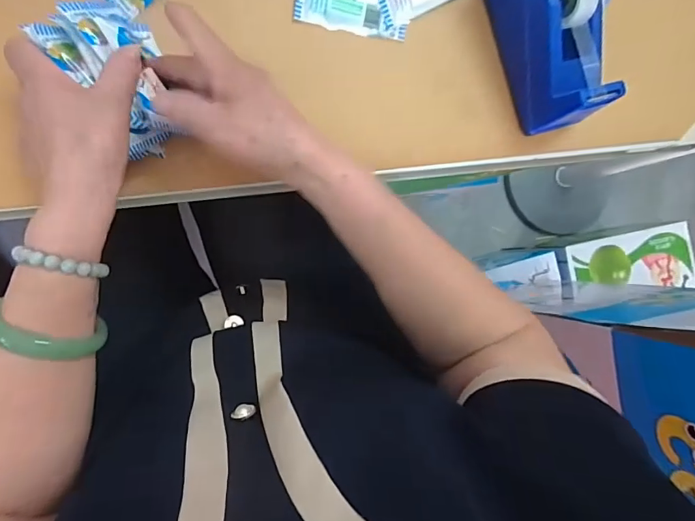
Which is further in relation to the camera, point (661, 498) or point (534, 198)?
point (534, 198)

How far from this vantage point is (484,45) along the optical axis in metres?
0.42

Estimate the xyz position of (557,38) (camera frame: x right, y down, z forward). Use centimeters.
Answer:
(17.2, -18.6, 37.4)

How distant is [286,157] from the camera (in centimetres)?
27.3

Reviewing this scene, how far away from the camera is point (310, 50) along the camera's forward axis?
509 millimetres

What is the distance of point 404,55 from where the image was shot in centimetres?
47.2

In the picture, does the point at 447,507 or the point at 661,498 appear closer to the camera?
the point at 447,507

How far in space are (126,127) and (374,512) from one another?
0.920ft

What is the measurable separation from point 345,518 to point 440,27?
43.8cm

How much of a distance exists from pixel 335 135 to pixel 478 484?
408mm

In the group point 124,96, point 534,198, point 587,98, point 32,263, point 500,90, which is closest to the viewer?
point 32,263

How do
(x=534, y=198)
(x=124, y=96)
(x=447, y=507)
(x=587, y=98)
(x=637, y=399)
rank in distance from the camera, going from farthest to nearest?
(x=534, y=198), (x=637, y=399), (x=587, y=98), (x=124, y=96), (x=447, y=507)

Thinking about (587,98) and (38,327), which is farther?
(587,98)

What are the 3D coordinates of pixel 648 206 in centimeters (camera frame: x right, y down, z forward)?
(79.2, -15.1, 124.7)

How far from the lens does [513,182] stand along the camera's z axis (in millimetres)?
1130

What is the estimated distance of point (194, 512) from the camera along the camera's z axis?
0.712ft

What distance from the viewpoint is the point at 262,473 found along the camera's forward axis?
0.24 meters

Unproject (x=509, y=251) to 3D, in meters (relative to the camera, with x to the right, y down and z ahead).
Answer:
(0.365, -0.024, 1.043)

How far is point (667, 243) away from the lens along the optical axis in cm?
100.0

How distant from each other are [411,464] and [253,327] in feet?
0.59

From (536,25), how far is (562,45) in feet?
0.09

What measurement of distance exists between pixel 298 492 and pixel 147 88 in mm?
287

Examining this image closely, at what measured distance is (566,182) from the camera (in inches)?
44.59
